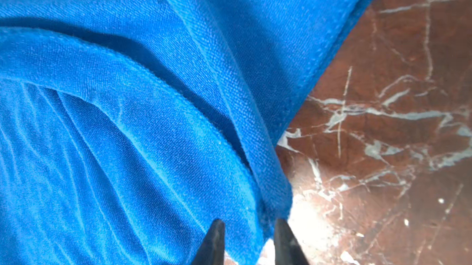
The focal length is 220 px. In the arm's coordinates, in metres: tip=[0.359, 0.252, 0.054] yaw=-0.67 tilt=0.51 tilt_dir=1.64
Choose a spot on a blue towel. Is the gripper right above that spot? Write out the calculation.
Blue towel: pixel (152, 24)
Where the gripper would land: (259, 202)
Offset right in the image ~ -0.061 m
Offset up in the image ~ 0.087 m
Image right, in the arm's axes = (cos(yaw), sin(yaw)) = (cos(-0.67), sin(-0.67)) = (0.784, -0.621)
Image up, in the arm's axes = (-sin(yaw), cos(yaw)) = (0.621, 0.784)
Move = offset right * image right + offset up * image up = -0.061 * (0.784, -0.621) + 0.087 * (0.621, 0.784) = (0.006, 0.106) m
Goal = tip + move = (0.359, 0.252) + (0.006, 0.106) = (0.365, 0.358) m
Distance to move = sqrt(0.006**2 + 0.106**2) = 0.106 m
Lined up (within 0.02 m)? 0.106 >= 0.02, so no
